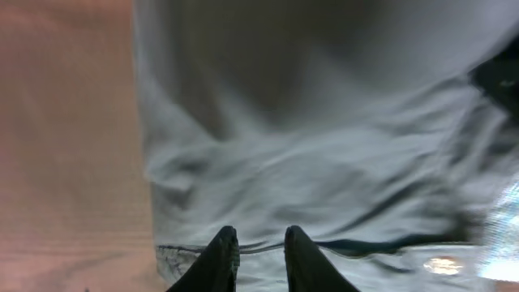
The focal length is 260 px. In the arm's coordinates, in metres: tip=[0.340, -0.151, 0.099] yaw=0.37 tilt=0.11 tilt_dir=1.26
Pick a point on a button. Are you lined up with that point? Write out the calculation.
Button: pixel (442, 264)
Going straight down, the gripper lands at: (250, 140)
Error right in the image ≈ 0.190 m
Error up in the image ≈ -0.137 m
Image right, in the arm's axes = (cos(yaw), sin(yaw)) = (cos(0.37), sin(0.37)) = (0.932, 0.362)
Image up, in the arm's axes = (-sin(yaw), cos(yaw)) = (-0.362, 0.932)
Move = error right × image right + error up × image up = 0.190 × (0.932, 0.362) + (-0.137) × (-0.362, 0.932) = (0.227, -0.059) m
Goal = tip + move = (0.340, -0.151) + (0.227, -0.059) = (0.567, -0.210) m
Length of the move = √(0.227² + (-0.059)²) = 0.235 m
Lined up (within 0.02 m)? 0.235 ≥ 0.02, so no
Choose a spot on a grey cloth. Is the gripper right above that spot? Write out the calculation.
Grey cloth: pixel (323, 128)
Going straight down, the gripper lands at: (250, 140)
Error right in the image ≈ 0.053 m
Error up in the image ≈ 0.009 m
Image right, in the arm's axes = (cos(yaw), sin(yaw)) = (cos(0.37), sin(0.37)) = (0.932, 0.362)
Image up, in the arm's axes = (-sin(yaw), cos(yaw)) = (-0.362, 0.932)
Move = error right × image right + error up × image up = 0.053 × (0.932, 0.362) + 0.009 × (-0.362, 0.932) = (0.046, 0.028) m
Goal = tip + move = (0.340, -0.151) + (0.046, 0.028) = (0.386, -0.123) m
Length of the move = √(0.046² + 0.028²) = 0.054 m
Lined up (within 0.02 m)? 0.054 ≥ 0.02, so no
